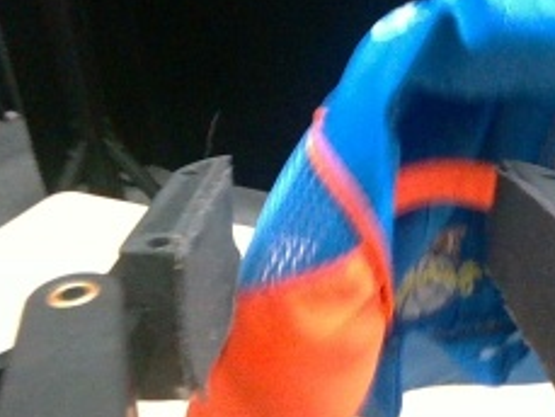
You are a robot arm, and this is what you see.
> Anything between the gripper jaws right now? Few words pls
Soft fabric item between the jaws
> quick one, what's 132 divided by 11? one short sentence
132 divided by 11 is 12.
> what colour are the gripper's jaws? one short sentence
The gripper's jaws are dark grey.
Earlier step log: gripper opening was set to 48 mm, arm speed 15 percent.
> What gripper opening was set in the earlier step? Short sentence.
The gripper opening was set to 48 mm.
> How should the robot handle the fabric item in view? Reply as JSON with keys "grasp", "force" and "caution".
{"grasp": "pinch a folded section between the jaws", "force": "light to moderate", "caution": "lift slowly so it doesn't snag or slip"}
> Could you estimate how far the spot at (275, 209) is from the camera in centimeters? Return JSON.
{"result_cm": 10.0}
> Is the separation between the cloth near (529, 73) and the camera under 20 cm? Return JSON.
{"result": true}
